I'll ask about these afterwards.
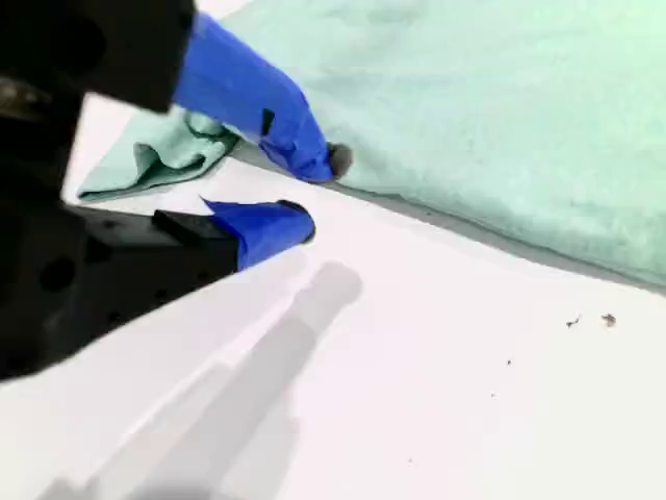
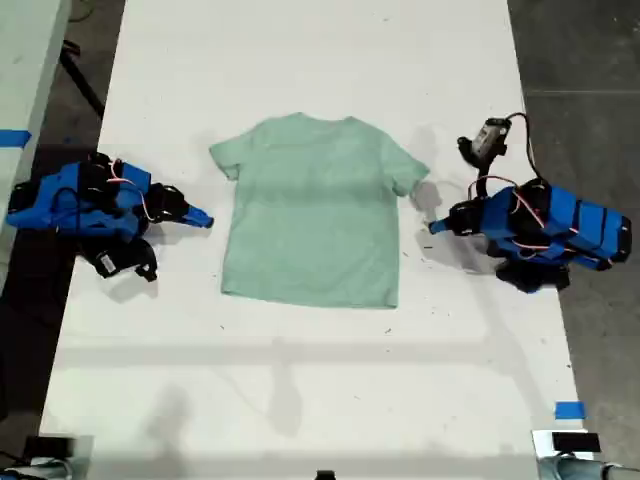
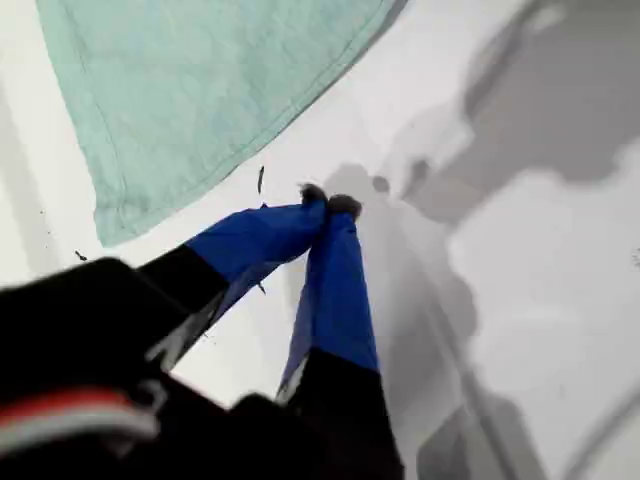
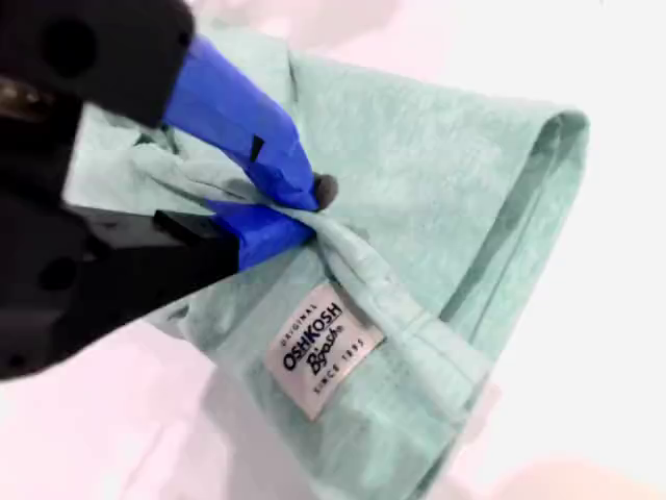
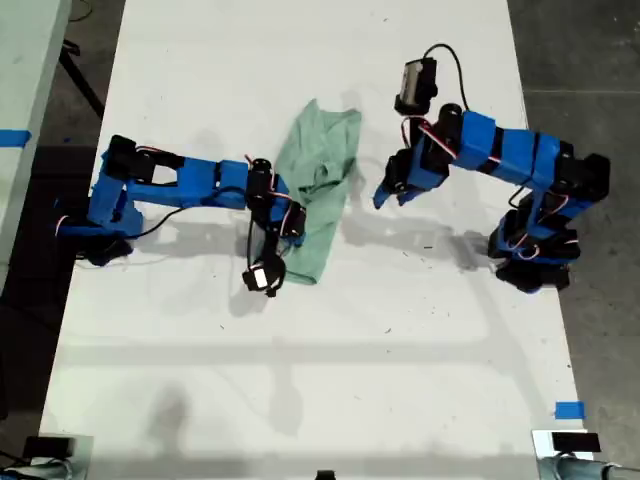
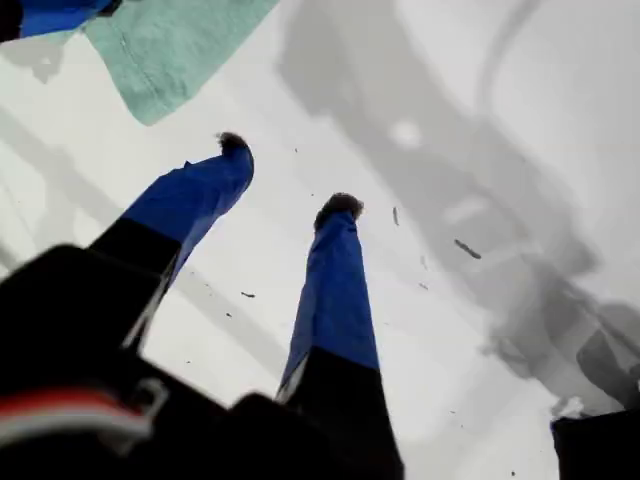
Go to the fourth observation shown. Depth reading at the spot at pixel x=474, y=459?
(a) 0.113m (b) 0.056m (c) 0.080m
(c) 0.080m
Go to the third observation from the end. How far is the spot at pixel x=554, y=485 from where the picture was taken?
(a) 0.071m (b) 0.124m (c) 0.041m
(a) 0.071m
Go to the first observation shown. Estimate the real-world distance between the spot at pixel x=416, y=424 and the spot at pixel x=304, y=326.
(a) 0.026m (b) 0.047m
(b) 0.047m
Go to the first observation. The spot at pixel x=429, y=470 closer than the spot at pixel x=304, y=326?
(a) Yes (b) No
(a) Yes
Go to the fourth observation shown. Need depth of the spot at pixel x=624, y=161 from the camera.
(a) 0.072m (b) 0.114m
(a) 0.072m
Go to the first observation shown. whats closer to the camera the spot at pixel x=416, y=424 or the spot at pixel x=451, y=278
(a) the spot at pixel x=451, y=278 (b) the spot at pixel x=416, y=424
(b) the spot at pixel x=416, y=424
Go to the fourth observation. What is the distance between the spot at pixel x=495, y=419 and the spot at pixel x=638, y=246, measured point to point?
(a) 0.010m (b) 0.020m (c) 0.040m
(c) 0.040m
